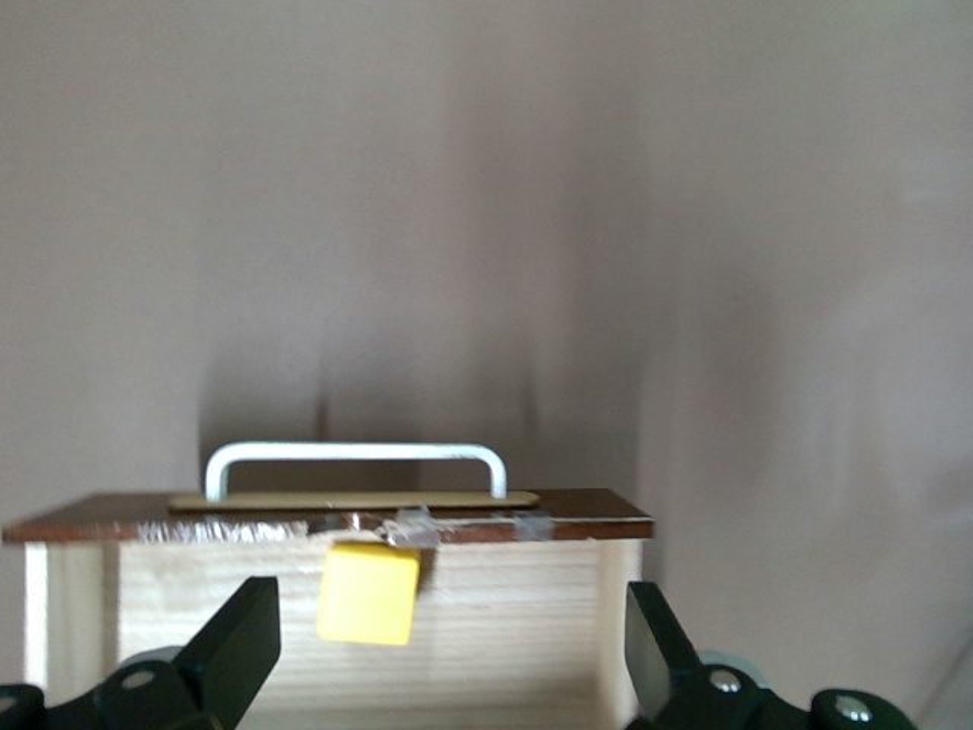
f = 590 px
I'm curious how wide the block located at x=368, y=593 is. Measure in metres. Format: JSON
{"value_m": 0.053}
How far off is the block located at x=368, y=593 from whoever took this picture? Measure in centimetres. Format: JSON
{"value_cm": 32.0}
